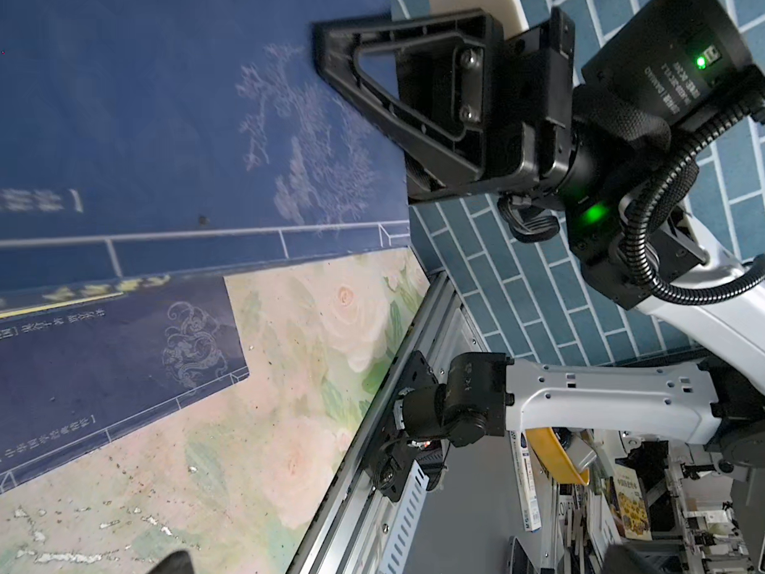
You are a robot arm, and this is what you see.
1. With respect to the camera, is the emblem-marked navy book at pixel (39, 382) moved farther or closer when it's brought to the topmost navy book at pixel (85, 122)?
Closer
2. Which side should the gripper move toward to increase its distance from the topmost navy book at pixel (85, 122)?
Right
3. Which lateral direction should the end effector move to get clear of the emblem-marked navy book at pixel (39, 382)?
Right
4. Relative to the photo, should the emblem-marked navy book at pixel (39, 382) be pushed down or up so it arrives at the topmost navy book at pixel (85, 122)?
Up
